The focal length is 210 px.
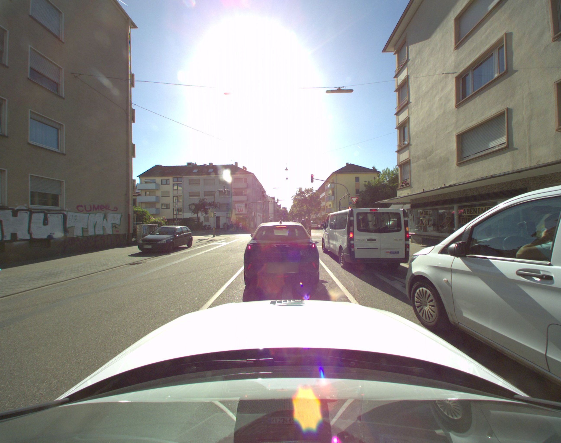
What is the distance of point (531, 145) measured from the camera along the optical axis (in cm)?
703

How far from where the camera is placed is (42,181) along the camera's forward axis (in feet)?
31.3

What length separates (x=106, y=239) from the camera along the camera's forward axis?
12.7 m

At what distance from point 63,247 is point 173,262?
659 centimetres

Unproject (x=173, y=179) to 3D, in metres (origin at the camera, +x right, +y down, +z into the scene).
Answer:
(-25.57, -9.28, 48.15)

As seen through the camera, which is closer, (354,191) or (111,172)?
(111,172)

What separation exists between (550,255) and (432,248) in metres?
1.37

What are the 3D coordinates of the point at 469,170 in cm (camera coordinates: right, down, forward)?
(830, -219, 941)

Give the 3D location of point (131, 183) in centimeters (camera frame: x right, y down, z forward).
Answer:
(-1079, -258, 1482)

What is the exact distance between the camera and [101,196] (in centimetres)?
1238

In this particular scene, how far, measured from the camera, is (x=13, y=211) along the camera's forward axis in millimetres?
8421

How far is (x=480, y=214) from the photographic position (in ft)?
7.76

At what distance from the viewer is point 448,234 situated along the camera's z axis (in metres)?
2.78

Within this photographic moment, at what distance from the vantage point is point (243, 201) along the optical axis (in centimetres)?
4723

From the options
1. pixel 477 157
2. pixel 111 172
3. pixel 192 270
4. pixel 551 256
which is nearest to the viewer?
pixel 551 256

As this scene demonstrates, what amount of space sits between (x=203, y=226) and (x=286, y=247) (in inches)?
1662

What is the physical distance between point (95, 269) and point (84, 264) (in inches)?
51.6

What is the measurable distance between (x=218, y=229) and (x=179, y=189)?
17.3 meters

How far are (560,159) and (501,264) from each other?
6352mm

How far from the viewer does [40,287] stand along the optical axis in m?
5.47

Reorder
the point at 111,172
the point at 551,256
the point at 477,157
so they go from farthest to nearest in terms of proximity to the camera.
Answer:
the point at 111,172, the point at 477,157, the point at 551,256

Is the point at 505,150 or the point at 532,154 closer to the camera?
the point at 532,154

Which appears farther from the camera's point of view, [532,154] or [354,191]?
[354,191]
